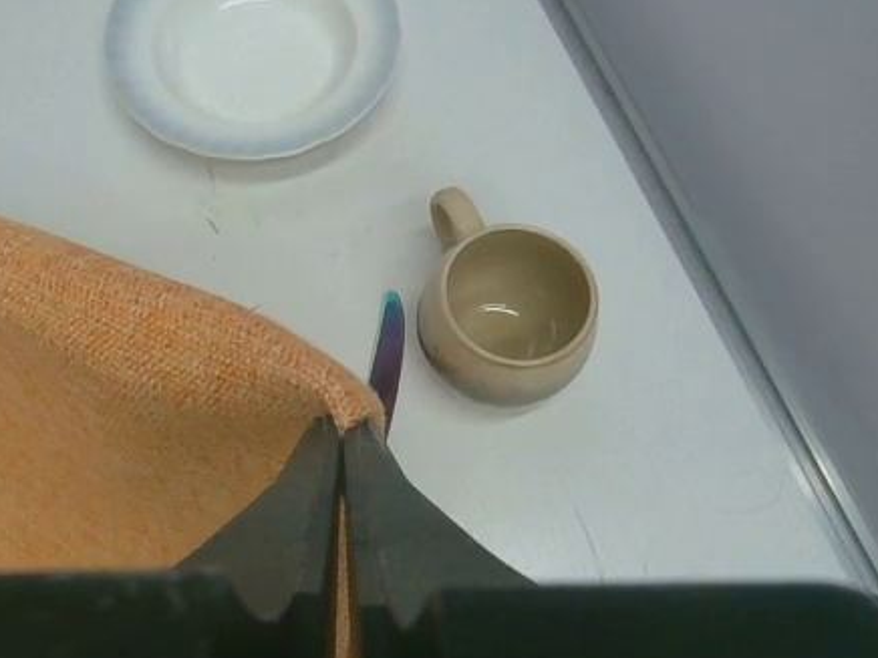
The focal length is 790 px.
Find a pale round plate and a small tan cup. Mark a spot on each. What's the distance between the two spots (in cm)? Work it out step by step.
Pale round plate: at (252, 37), depth ≈ 57.8 cm
Small tan cup: at (508, 312), depth ≈ 49.2 cm
Difference across the image ≈ 26.8 cm
Depth difference = 57.8 - 49.2 = 8.6 cm
Straight-line distance = √(difference across the image² + depth difference²) = √(26.8² + 8.6²) = 28.1 cm
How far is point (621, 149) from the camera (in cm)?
59.2
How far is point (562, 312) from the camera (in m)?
0.459
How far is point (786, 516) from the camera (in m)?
0.466
